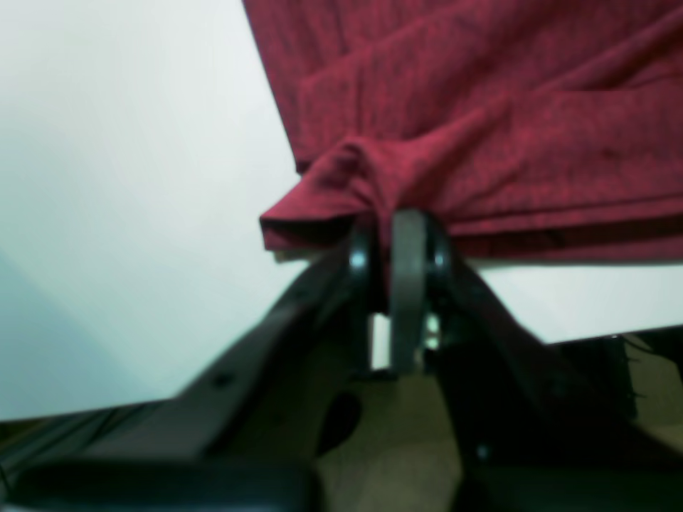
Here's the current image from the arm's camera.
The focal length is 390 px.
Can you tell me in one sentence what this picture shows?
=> A dark gripper is pinching the edge of a piece of red cloth that lies in folds on a white surface.
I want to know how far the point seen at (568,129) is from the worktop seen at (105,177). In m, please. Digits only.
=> 0.187
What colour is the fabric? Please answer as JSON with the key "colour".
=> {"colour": "dark red"}
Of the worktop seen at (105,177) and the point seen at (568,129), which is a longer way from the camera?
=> worktop
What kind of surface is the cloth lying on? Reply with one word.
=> Table
